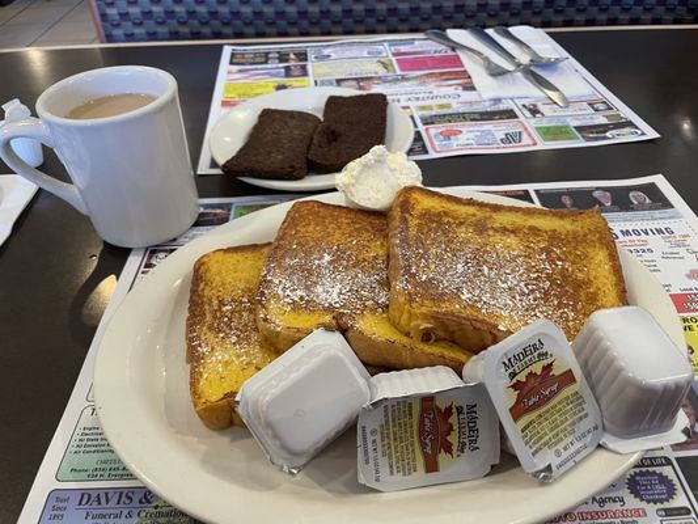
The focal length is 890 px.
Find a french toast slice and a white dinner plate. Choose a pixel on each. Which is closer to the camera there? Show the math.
French toast slice: at (495, 269), depth ≈ 49.3 cm
White dinner plate: at (295, 101), depth ≈ 69.8 cm
Comparison: 49.3 < 69.8
Closer to the camera: french toast slice
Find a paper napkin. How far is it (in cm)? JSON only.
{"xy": [517, 80], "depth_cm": 73.2}
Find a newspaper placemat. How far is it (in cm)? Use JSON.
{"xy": [428, 94], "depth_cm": 72.0}
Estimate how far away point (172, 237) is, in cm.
57.3
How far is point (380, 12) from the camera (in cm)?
93.1
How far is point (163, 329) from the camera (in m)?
0.502
